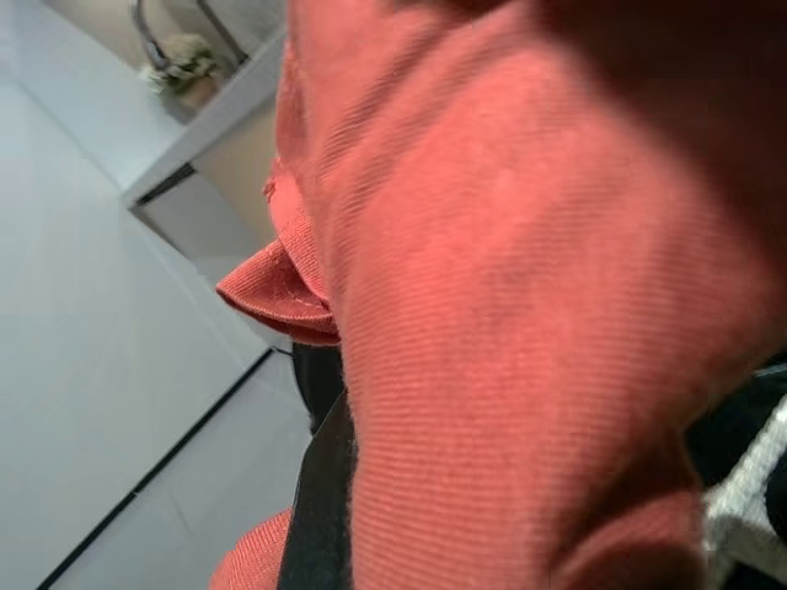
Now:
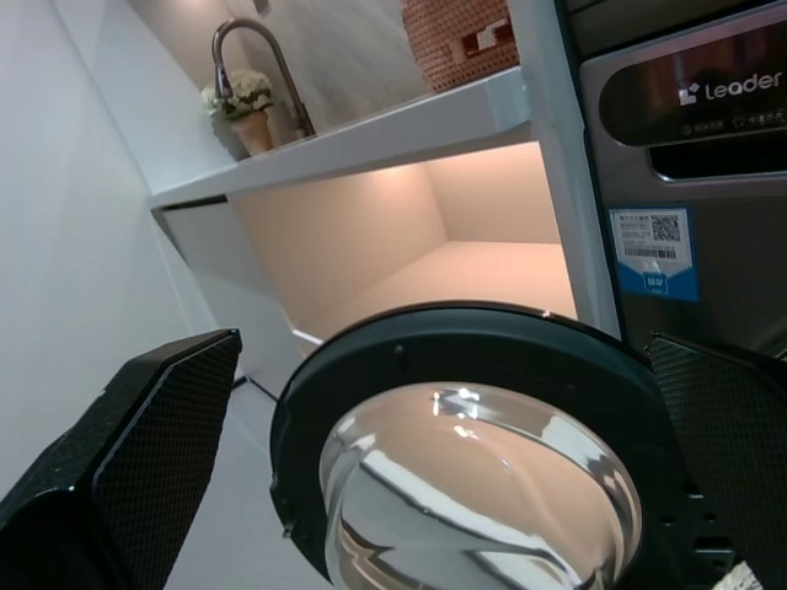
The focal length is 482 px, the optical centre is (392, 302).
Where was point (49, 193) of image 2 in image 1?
[22, 217]
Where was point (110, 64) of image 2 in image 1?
[35, 66]
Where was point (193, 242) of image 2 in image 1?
[178, 227]
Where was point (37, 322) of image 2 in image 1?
[54, 346]
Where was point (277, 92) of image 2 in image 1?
[217, 50]
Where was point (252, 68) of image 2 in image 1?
[183, 30]
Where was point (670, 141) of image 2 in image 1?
out of view
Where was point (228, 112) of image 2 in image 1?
[173, 86]
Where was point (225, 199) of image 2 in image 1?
[192, 169]
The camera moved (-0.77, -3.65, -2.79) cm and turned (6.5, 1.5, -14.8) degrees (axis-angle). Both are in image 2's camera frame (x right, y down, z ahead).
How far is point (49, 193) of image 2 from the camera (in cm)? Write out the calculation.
Same point in image 1: (22, 217)
Lens distortion: too large to triangulate
Estimated depth ≈ 126.9 cm
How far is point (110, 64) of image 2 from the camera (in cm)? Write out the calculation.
Same point in image 1: (35, 66)
Lens distortion: too large to triangulate
Estimated depth ≈ 130.2 cm
